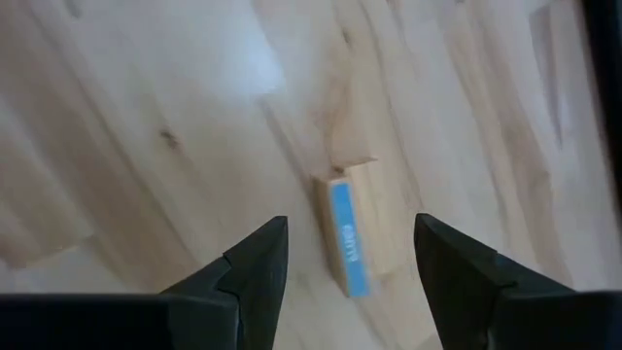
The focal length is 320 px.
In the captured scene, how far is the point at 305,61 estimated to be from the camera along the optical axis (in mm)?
185

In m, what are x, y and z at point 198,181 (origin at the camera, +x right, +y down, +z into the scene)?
(-0.068, 0.003, 0.180)

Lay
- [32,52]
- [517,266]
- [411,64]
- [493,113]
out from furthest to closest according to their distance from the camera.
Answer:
[493,113], [411,64], [32,52], [517,266]

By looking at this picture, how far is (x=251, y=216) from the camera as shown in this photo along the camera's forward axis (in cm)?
19.1

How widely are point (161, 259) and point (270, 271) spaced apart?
0.12 m

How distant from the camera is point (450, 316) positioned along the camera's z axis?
3.10 inches

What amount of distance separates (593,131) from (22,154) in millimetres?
386

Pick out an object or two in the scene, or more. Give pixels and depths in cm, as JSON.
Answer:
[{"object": "blue label", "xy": [347, 233], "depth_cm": 18.5}]

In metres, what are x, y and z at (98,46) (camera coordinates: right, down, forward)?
(-0.110, -0.066, 0.157)

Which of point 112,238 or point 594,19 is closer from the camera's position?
point 112,238

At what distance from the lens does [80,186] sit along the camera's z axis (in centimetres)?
16.5

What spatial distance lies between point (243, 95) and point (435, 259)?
138mm

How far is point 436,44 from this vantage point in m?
0.20

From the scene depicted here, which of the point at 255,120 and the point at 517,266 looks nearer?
the point at 517,266

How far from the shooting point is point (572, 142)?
249 millimetres

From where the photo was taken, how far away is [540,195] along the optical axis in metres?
0.25

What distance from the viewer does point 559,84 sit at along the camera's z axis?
0.24 m

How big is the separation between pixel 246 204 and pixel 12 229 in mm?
119
